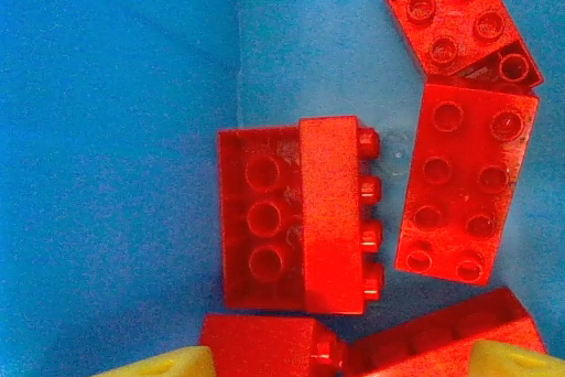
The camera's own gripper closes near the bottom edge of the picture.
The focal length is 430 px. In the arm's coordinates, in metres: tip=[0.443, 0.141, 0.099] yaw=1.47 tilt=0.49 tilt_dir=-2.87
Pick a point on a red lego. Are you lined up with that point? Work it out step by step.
Red lego: pixel (405, 373)
Spot straight below the gripper: (368, 314)
Offset right in the picture ≈ 0.012 m
Offset up in the picture ≈ -0.018 m
Picture right, in the arm's axes = (cos(yaw), sin(yaw)) = (cos(1.47), sin(1.47)) = (0.101, 0.995)
Picture up, in the arm's axes = (-sin(yaw), cos(yaw)) = (-0.995, 0.101)
Move = offset right * picture right + offset up * picture up = 0.012 * (0.101, 0.995) + (-0.018) * (-0.995, 0.101) = (0.019, 0.010) m
Goal = tip + move = (0.443, 0.141) + (0.019, 0.010) = (0.462, 0.151) m
Distance to move = sqrt(0.019^2 + 0.010^2) = 0.021 m
Lined up (within 0.02 m)? 0.021 >= 0.02, so no
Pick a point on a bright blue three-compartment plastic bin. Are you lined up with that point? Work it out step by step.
Bright blue three-compartment plastic bin: pixel (129, 47)
Spot straight below the gripper: (368, 314)
Offset right in the picture ≈ -0.055 m
Offset up in the picture ≈ 0.077 m
Picture right, in the arm's axes = (cos(yaw), sin(yaw)) = (cos(1.47), sin(1.47)) = (0.101, 0.995)
Picture up, in the arm's axes = (-sin(yaw), cos(yaw)) = (-0.995, 0.101)
Move = offset right * picture right + offset up * picture up = -0.055 * (0.101, 0.995) + 0.077 * (-0.995, 0.101) = (-0.082, -0.047) m
Goal = tip + move = (0.443, 0.141) + (-0.082, -0.047) = (0.361, 0.094) m
Distance to move = sqrt((-0.082)^2 + (-0.047)^2) = 0.095 m
Lined up (within 0.02 m)? 0.095 >= 0.02, so no
